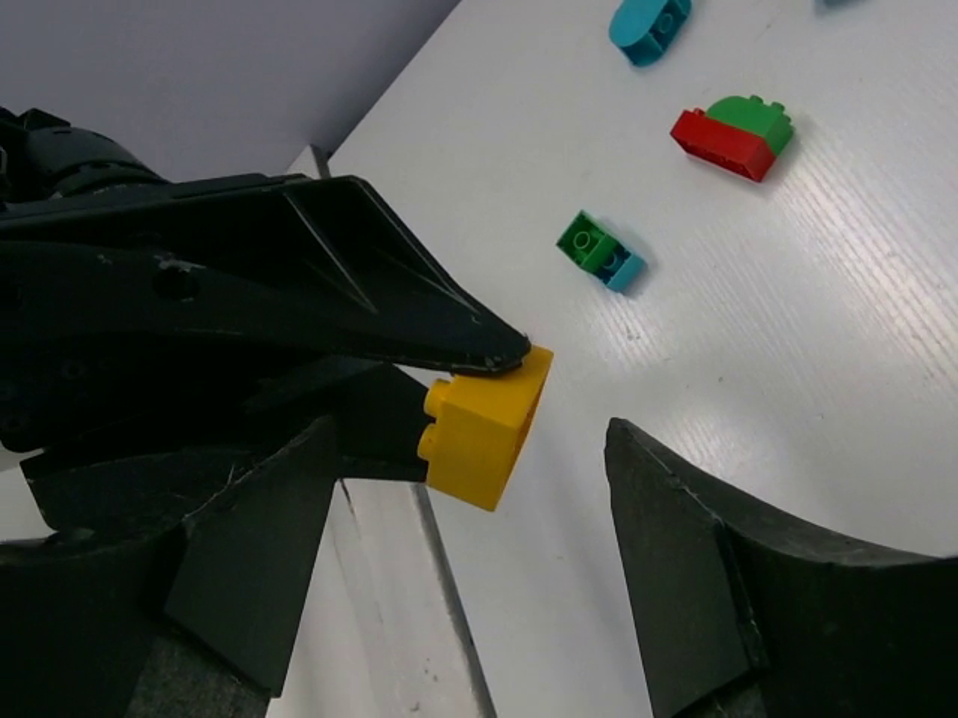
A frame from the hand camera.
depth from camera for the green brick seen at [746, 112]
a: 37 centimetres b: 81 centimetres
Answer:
a: 37 centimetres
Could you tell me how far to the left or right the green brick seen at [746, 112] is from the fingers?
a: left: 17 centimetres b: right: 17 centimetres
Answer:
b: right: 17 centimetres
